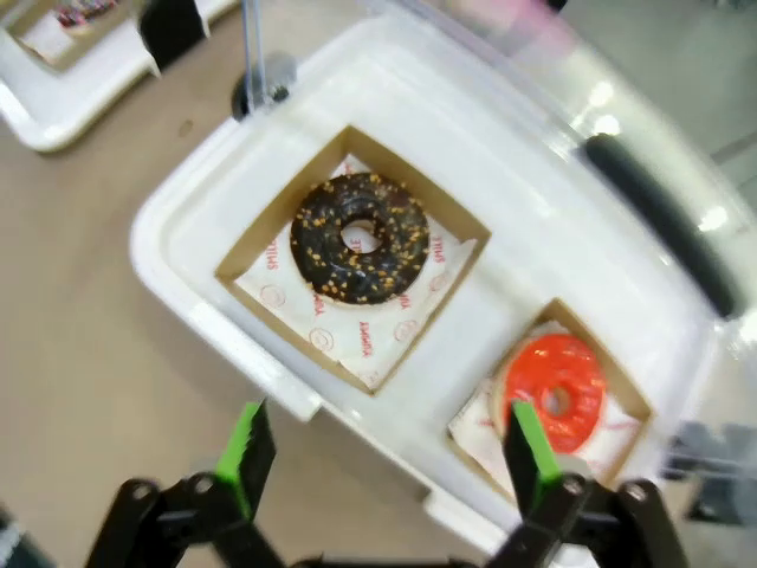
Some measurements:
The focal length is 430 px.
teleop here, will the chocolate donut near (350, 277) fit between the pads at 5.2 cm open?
No.
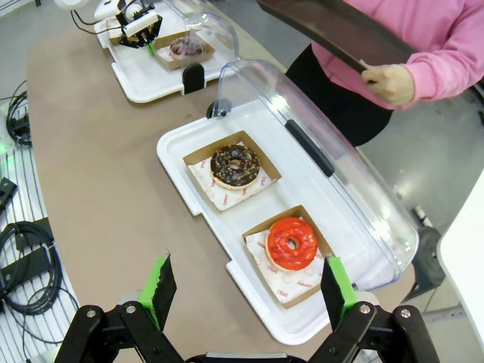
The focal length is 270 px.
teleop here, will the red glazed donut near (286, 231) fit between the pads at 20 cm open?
Yes.
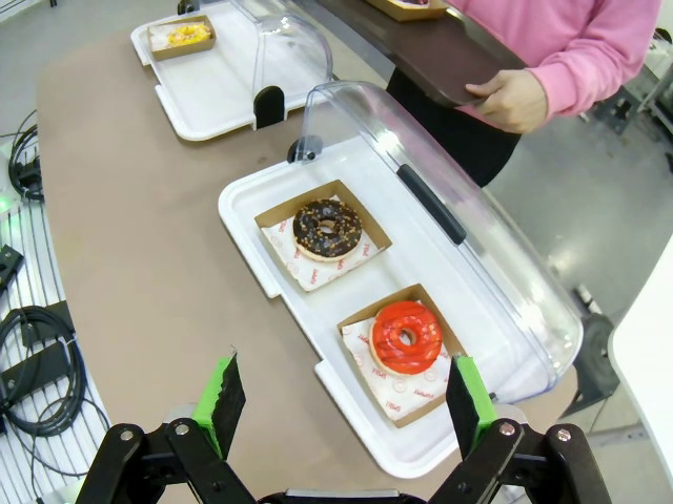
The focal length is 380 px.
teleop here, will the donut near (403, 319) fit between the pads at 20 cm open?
Yes.
